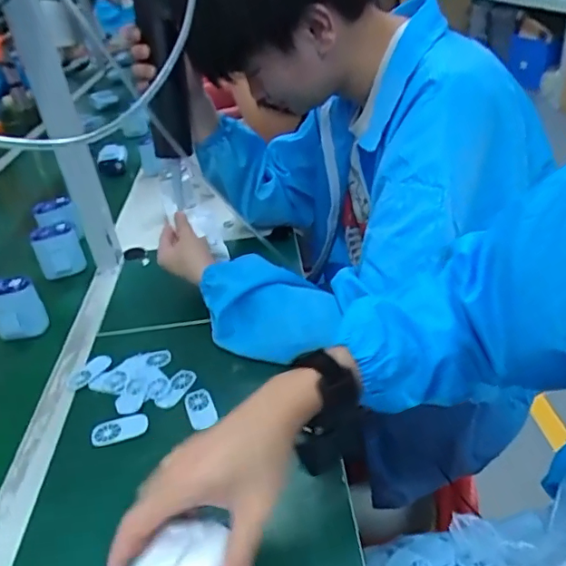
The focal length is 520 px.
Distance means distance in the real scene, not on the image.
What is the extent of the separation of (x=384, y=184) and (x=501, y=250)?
202 millimetres

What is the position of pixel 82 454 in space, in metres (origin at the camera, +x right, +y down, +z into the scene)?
(-0.208, 0.179, 0.540)

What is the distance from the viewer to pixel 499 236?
0.419m

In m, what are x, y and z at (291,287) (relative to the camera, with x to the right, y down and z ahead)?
(0.011, 0.005, 0.661)

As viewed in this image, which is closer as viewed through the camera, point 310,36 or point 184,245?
point 310,36

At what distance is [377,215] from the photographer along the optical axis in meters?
0.607

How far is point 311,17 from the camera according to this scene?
1.909 feet

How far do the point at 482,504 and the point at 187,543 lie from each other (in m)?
0.602

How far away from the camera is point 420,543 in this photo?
446mm

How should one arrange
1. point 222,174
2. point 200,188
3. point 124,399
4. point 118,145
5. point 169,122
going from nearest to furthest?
point 124,399
point 169,122
point 222,174
point 200,188
point 118,145

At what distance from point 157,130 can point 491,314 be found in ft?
1.615

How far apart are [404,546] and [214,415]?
0.746ft

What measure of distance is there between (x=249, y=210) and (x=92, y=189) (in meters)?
0.250

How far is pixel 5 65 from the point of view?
193.0cm

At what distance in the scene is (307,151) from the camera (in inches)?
34.04

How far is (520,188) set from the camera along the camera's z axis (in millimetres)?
600

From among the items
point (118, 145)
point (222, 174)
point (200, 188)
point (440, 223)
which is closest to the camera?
point (440, 223)

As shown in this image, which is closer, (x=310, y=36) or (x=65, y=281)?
(x=310, y=36)

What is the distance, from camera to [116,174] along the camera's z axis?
4.567 feet

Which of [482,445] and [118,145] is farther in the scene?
[118,145]

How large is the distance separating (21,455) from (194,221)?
37.4 centimetres

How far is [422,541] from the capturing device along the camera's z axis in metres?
0.451

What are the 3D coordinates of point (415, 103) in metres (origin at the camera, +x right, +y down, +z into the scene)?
(0.143, -0.193, 0.559)
